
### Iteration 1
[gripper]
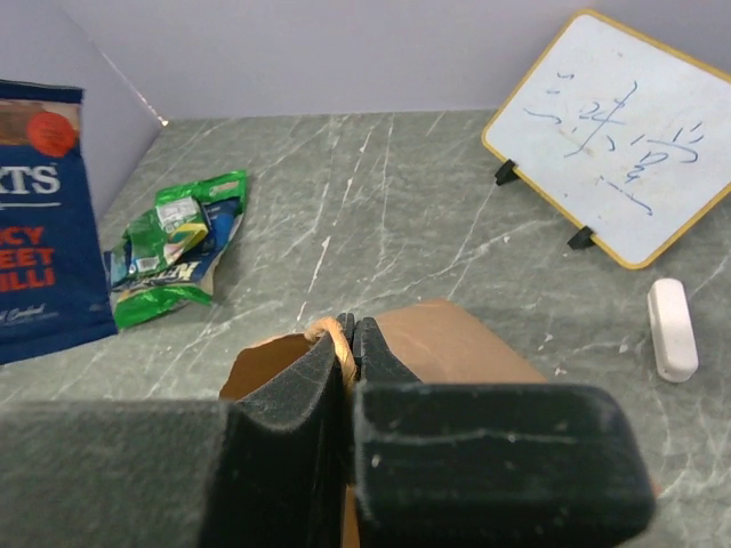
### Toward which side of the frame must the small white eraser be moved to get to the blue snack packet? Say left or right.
left


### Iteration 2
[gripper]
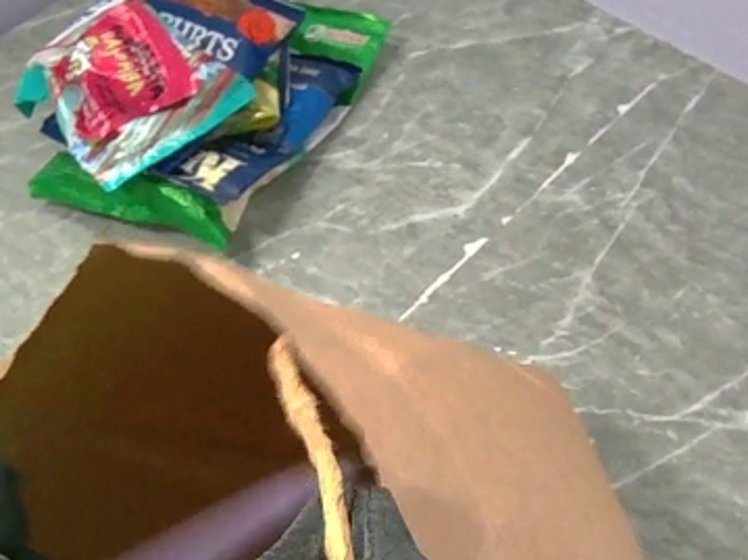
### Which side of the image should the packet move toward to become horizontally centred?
right

